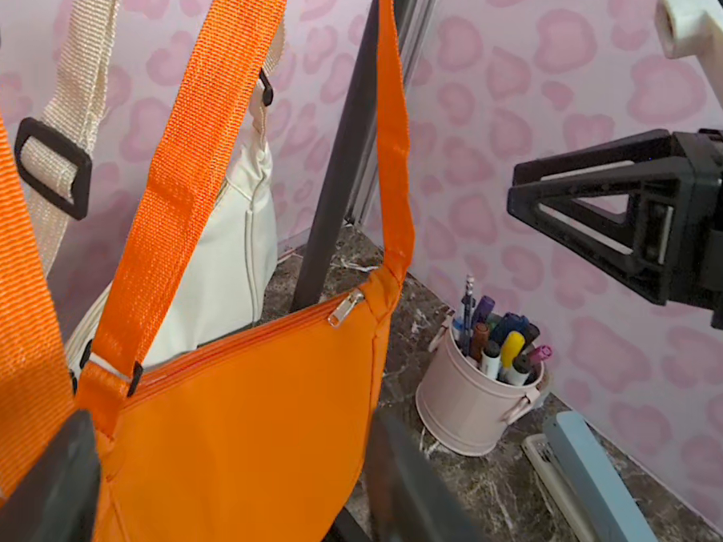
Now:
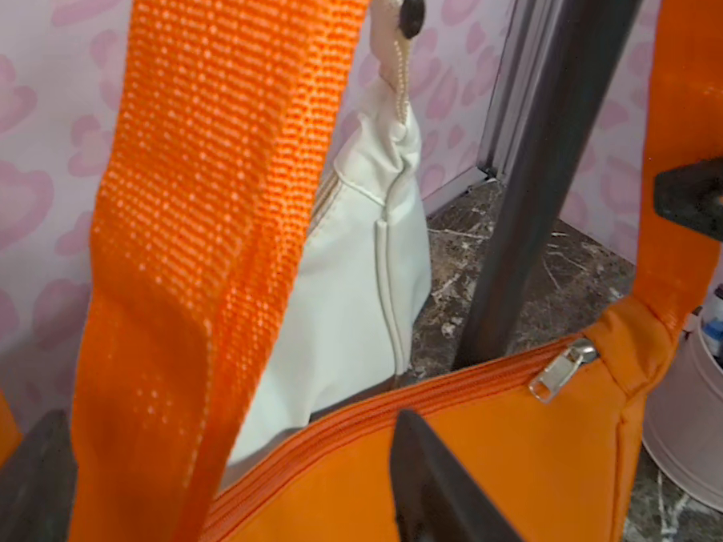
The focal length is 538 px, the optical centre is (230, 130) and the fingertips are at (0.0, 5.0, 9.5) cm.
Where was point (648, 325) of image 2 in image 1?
[389, 279]
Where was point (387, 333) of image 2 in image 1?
[248, 288]
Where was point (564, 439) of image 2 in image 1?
[344, 348]
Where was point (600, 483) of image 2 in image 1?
[363, 373]
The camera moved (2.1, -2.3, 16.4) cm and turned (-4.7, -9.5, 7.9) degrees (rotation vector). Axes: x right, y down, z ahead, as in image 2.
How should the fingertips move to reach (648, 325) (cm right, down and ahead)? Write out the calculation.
Match in image 1: (389, 279)
Lens distortion: small
With the camera's turn undone = (389, 279) rotated by (4.7, 9.5, -7.9) degrees = (505, 210)
Parallax in x = 505 − 648 = -143 px
Pixels from centre = 505 − 230 = 275 px
Depth = (focal length × move right − pixels from centre × move ahead) / parallax = (538 × 2.1 − 275 × 16.4) / (-143) = (1129.8 − 4510) / (-143) = -3380.2 / (-143) = 23.6 cm
Right of the camera ≈ 18.4 cm
Down from the camera ≈ 8.0 cm
Offset = (right, down, depth) − fingertips = (18.4, 8.0, 23.6) − (0.0, 5.0, 9.5) = (18.4, 3.0, 14.1) cm
Between the fingers? no
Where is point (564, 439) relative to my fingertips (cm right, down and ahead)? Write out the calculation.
Match in image 1: (344, 348)
Lens distortion: small
With the camera's turn undone = (344, 348) rotated by (4.7, 9.5, -7.9) degrees = (464, 284)
Parallax in y = 284 − 439 = -155 px
Pixels from centre = 284 − 130 = 154 px
Depth = (focal length × move down − pixels from centre × move ahead) / parallax = (538 × (-2.3) − 154 × 16.4) / (-155) = (-1237.4 − 2525.6) / (-155) = -3763 / (-155) = 24.3 cm
Right of the camera ≈ 15.2 cm
Down from the camera ≈ 13.1 cm
Offset = (right, down, depth) − fingertips = (15.2, 13.1, 24.3) − (0.0, 5.0, 9.5) = (15.2, 8.1, 14.8) cm
Between the fingers? no
